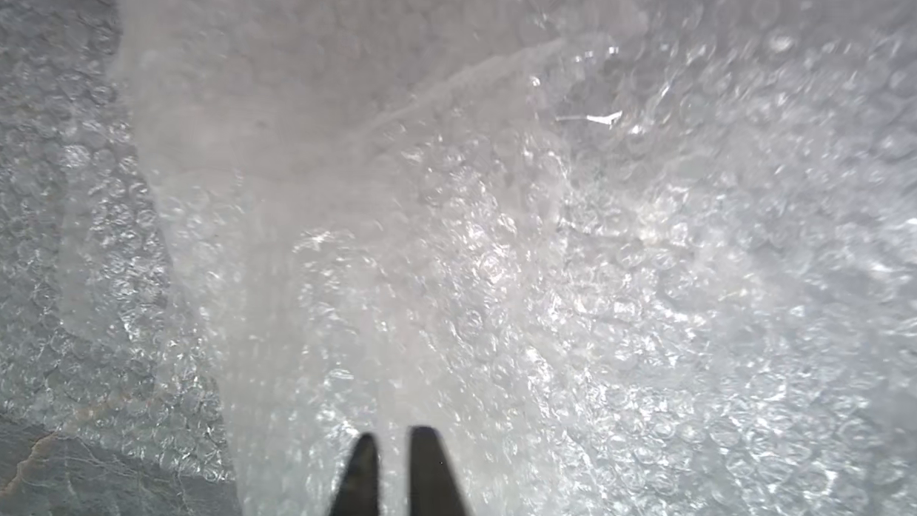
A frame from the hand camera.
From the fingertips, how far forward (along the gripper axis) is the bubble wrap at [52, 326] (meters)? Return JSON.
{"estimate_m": 0.114}
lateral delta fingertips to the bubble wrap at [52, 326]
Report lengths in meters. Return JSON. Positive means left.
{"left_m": 0.154}
